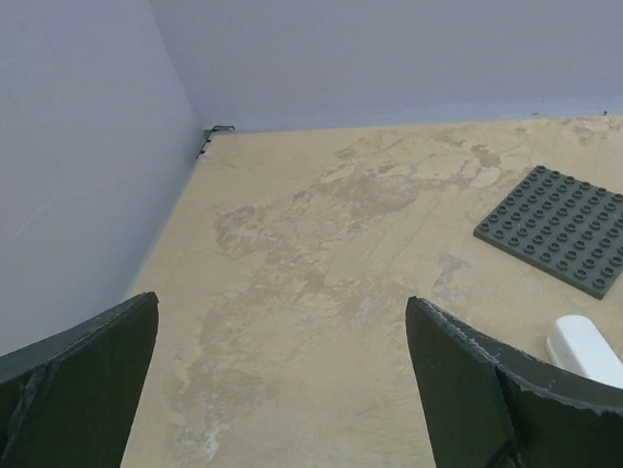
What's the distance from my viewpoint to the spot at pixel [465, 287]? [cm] 41.0 centimetres.
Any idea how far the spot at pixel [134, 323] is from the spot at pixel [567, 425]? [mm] 110 millimetres.
